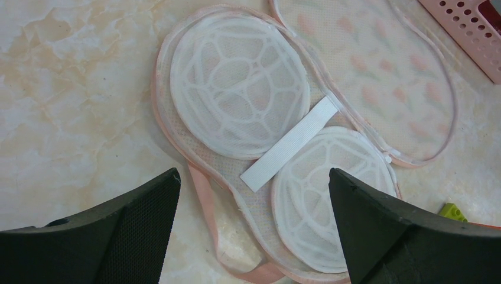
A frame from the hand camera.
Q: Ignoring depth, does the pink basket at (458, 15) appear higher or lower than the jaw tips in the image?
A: higher
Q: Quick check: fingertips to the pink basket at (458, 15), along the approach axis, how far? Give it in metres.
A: 0.287 metres
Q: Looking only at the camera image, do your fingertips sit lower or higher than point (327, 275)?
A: higher
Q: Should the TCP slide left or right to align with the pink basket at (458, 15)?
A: right
